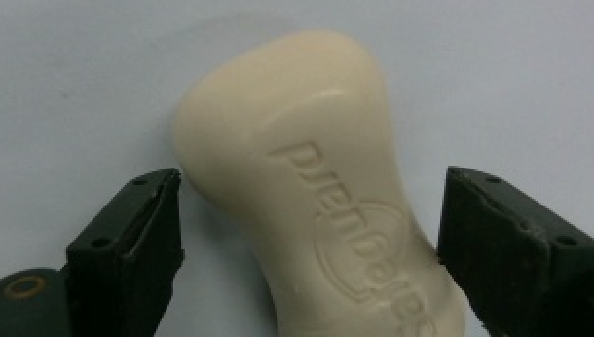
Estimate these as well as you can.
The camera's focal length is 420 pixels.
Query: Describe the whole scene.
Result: A cream-coloured bar of soap with a narrowed middle and embossed lettering lies on a plain pale grey surface. Dark gripper jaws come in from the left and right, on either side of the bar.
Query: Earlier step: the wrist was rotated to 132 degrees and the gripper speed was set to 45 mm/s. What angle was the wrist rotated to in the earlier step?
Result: 132 degrees
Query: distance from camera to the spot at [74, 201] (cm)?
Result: The estimated depth of the spot at [74, 201] from the camera is 10.4 cm.
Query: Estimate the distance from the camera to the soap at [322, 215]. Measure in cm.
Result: From the lens, the soap at [322, 215] is about 8.4 cm away.
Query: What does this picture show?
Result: It shows a cream bar of soap on a pale surface between the two dark jaws of a gripper.
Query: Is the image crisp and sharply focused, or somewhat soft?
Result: The image is somewhat soft and grainy, with slightly blurry edges.
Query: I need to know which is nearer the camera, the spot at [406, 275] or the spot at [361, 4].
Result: Between the spot at [406, 275] and the spot at [361, 4], the one that comes first in depth is the spot at [406, 275].
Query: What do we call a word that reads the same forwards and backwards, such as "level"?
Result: A word that reads the same in both directions is called a palindrome.
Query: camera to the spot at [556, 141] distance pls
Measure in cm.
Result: From the lens, the spot at [556, 141] is about 14.9 cm away.
